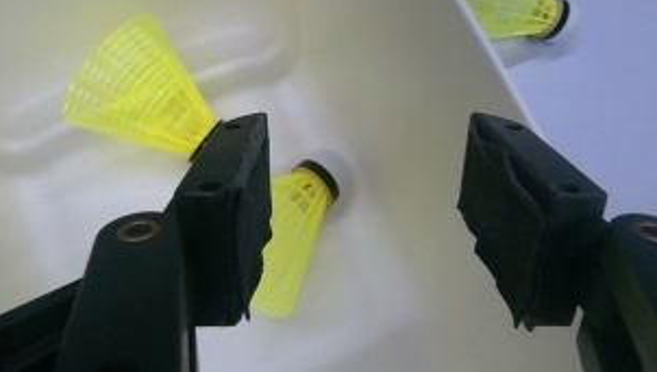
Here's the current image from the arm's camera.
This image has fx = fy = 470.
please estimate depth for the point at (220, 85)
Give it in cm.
about 25.9 centimeters

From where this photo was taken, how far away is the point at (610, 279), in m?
about 0.071 meters

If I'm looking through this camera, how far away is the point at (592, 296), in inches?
about 3.0 inches

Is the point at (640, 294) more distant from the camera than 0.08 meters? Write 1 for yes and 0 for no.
0

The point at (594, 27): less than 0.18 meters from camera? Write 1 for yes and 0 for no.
0

